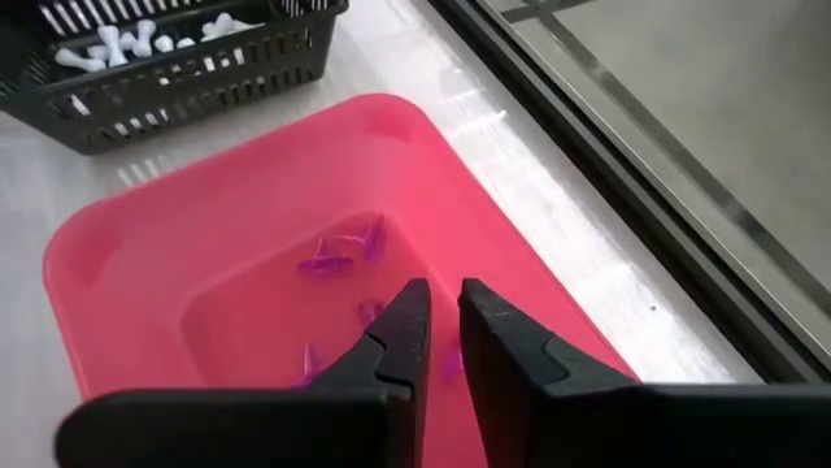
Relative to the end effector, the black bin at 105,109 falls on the left.
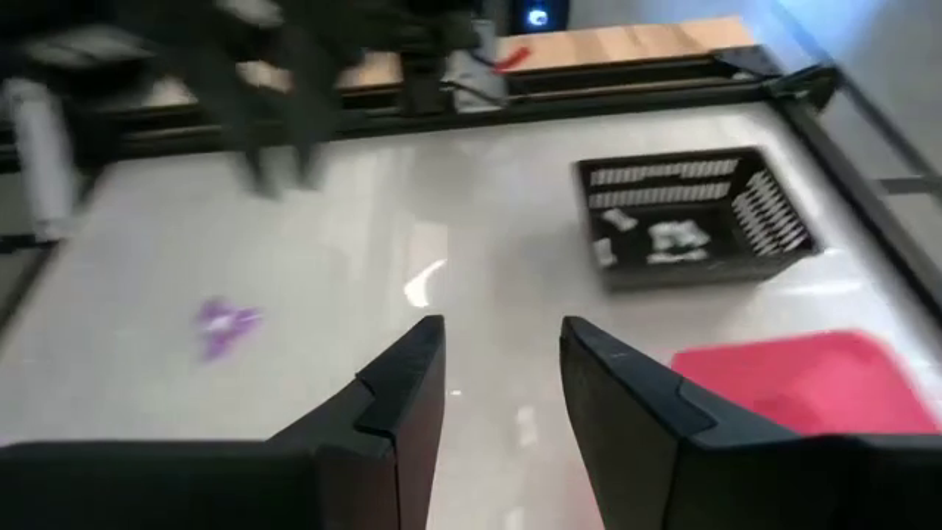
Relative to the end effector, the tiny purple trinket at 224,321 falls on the left.
